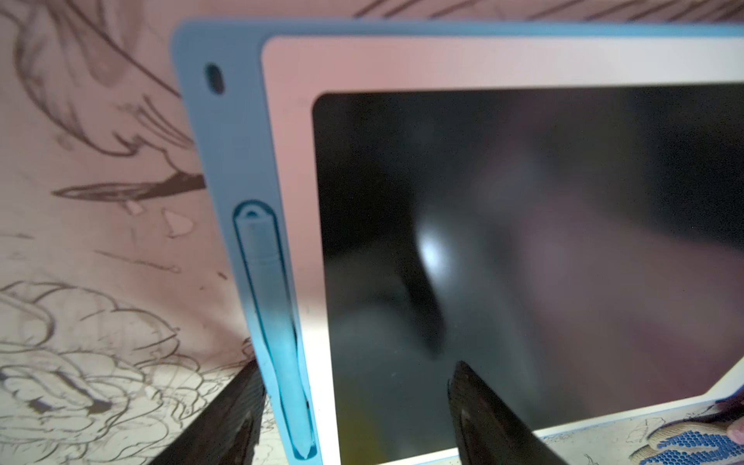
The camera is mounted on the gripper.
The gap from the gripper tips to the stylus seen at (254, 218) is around 0.067 m.
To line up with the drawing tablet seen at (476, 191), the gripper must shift right.
